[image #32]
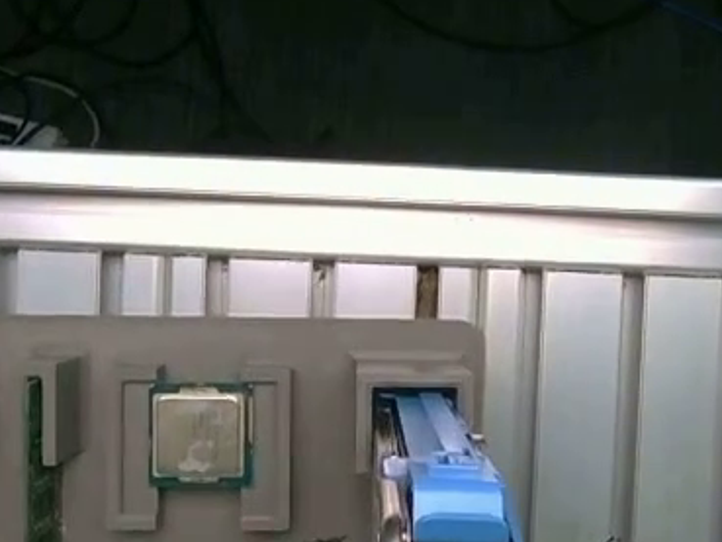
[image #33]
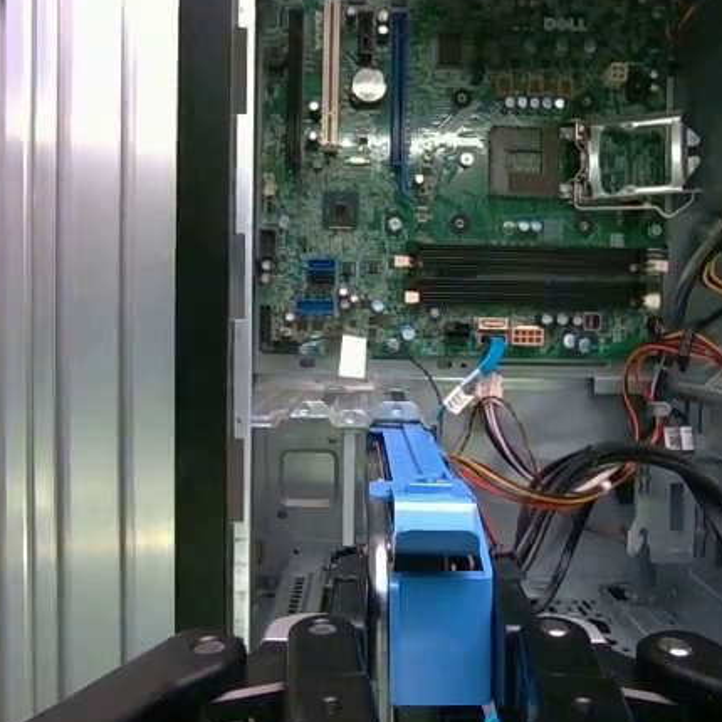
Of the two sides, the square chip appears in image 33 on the right.
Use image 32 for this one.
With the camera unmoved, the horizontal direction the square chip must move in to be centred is right.
